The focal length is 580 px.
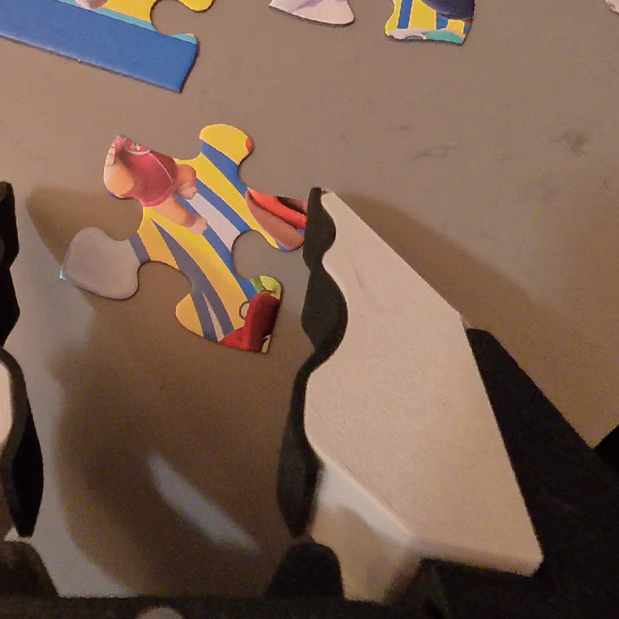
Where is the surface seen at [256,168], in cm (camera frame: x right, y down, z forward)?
(-1.7, -4.0, 16.1)

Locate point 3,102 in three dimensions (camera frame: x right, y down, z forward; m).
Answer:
(-0.085, -0.058, 0.141)

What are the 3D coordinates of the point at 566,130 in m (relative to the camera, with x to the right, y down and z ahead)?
(0.071, -0.054, 0.188)

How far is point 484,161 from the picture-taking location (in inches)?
7.07

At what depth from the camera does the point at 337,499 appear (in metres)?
0.075

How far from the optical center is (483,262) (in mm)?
176

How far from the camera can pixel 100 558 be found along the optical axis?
140mm

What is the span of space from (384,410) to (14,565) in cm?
4.9

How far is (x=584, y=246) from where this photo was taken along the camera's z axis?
0.185 meters

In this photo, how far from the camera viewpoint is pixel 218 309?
0.503 ft

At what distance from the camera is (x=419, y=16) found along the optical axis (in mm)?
177

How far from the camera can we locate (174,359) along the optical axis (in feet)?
0.491

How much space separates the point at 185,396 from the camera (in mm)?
150
